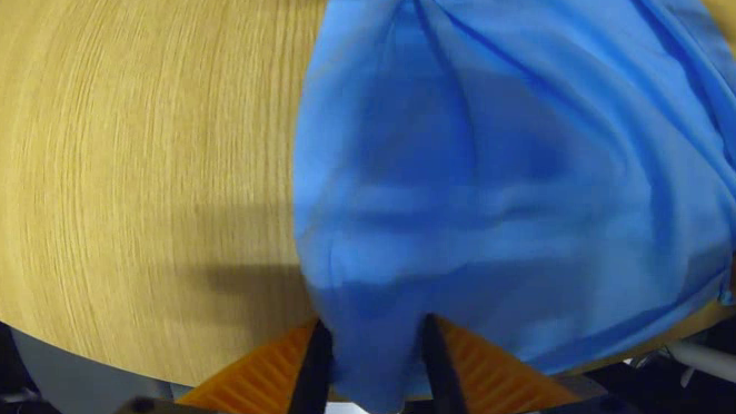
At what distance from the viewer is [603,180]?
0.137 m

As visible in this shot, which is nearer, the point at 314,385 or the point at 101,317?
the point at 314,385

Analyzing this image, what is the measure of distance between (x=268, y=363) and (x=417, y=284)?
0.068 m

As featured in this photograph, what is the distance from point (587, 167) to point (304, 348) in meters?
0.147

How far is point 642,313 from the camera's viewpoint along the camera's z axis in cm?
13.6

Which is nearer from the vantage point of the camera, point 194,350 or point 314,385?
point 314,385

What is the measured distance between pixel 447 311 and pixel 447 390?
4.9 cm

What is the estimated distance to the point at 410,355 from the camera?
140mm

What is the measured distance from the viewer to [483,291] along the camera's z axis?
0.141 meters

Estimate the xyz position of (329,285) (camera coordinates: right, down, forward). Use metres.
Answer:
(-0.015, 0.036, 0.139)

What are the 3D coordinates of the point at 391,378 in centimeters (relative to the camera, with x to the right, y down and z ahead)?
(1.0, 8.6, 14.0)

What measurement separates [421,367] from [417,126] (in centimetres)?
11.8

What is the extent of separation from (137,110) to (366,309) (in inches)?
6.08

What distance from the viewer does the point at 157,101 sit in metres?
0.147

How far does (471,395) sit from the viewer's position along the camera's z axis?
0.090 meters

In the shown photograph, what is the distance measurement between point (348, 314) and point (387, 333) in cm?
1.9

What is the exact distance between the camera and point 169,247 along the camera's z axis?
14.6cm

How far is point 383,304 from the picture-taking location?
0.140 metres

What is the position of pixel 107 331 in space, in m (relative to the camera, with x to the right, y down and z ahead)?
(-0.143, 0.080, 0.145)

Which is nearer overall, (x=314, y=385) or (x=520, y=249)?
(x=314, y=385)

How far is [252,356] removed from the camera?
114 millimetres
